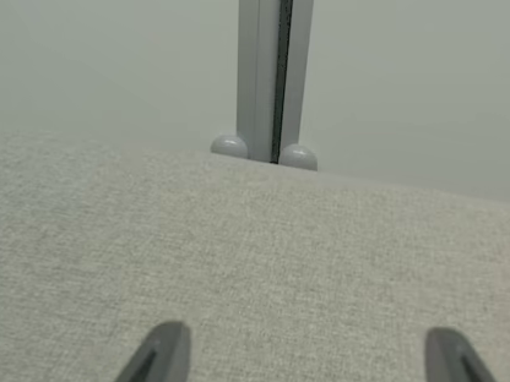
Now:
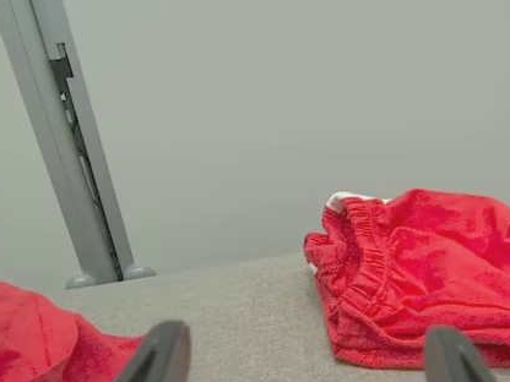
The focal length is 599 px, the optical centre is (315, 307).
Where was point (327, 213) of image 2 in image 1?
out of view
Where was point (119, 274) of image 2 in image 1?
[276, 152]
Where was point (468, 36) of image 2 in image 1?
out of view
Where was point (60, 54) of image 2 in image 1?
out of view
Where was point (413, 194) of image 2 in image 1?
out of view
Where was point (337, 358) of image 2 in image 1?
out of view
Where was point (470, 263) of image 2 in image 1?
out of view
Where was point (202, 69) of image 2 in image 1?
out of view
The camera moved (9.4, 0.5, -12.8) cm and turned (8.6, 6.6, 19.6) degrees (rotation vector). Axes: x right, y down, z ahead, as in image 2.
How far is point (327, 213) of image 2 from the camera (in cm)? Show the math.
Match in image 1: out of view, so can't triangulate
Depth ≈ 39.7 cm
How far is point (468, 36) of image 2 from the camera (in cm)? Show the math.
Match in image 1: out of view, so can't triangulate
Depth ≈ 63.4 cm
